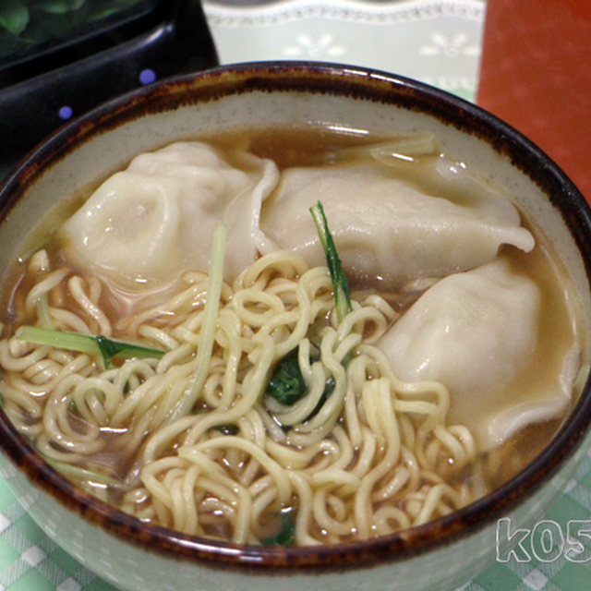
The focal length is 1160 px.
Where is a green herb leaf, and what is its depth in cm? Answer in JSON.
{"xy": [87, 344], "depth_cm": 29.3}
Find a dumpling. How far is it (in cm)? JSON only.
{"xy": [393, 221], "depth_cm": 32.2}
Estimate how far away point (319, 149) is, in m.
0.351
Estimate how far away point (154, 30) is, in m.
0.384
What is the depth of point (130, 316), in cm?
31.0
